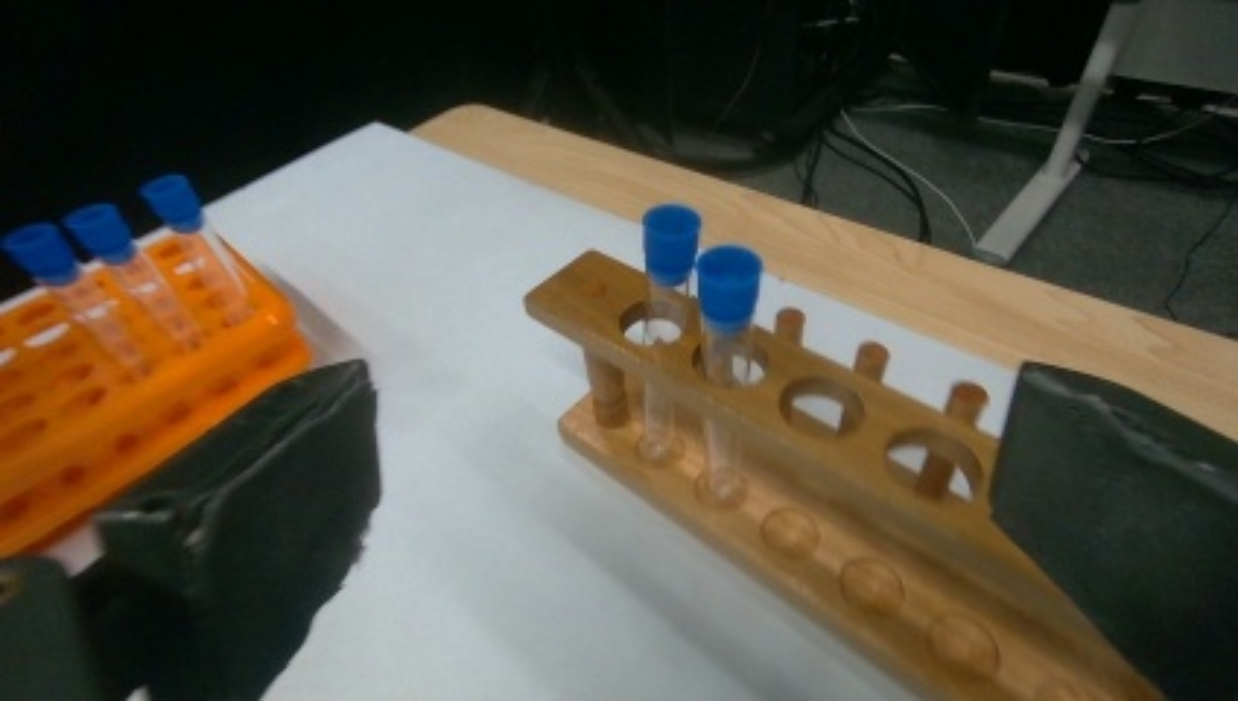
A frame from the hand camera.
Q1. If the aim is to nudge the blue cap at pixel (673, 223) so it ends up further from the blue-capped test tube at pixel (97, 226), should the gripper contact the blue cap at pixel (673, 223) on its left or right side from the camera's perspective?
A1. left

Q2. Sweeping a sheet leftward across the whole view, which ends up covered last: the blue-capped test tube or the blue cap at pixel (673, 223)?
A2. the blue-capped test tube

